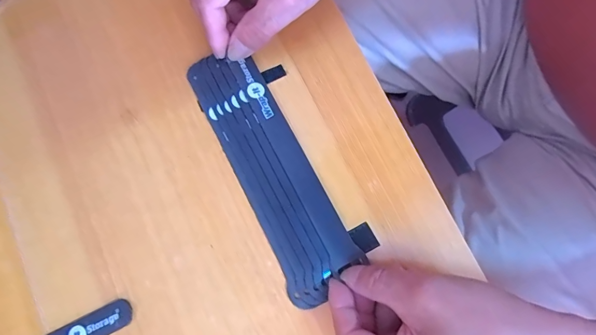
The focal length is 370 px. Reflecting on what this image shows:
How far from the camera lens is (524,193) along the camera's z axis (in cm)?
32.7

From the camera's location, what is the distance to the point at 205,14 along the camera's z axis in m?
0.253

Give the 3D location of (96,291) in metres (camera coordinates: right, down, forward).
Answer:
(-0.147, 0.090, 0.271)

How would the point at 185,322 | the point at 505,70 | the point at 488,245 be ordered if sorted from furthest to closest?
the point at 505,70 → the point at 488,245 → the point at 185,322

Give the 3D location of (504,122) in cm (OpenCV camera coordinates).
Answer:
(22.4, -4.9, 40.5)

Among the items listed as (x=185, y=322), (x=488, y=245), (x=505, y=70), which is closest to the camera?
(x=185, y=322)

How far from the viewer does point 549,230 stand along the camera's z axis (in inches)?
11.70

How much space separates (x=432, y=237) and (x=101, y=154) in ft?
0.836

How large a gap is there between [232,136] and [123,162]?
0.087m

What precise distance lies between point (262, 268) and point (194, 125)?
12.0 centimetres

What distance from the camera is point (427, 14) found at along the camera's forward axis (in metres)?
0.345

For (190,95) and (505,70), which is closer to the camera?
(190,95)

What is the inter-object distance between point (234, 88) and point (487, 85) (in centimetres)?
28.0

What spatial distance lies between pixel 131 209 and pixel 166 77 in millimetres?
106

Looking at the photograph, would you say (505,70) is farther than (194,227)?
Yes

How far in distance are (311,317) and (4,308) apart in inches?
9.01

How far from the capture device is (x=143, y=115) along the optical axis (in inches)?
11.40

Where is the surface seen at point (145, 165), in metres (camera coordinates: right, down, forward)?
(-0.117, -0.001, 0.285)

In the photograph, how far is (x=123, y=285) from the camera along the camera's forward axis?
270mm

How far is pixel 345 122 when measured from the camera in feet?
0.923

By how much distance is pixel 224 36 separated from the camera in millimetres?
268

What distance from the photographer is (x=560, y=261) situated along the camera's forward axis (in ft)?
0.942

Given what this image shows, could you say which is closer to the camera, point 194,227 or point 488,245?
point 194,227
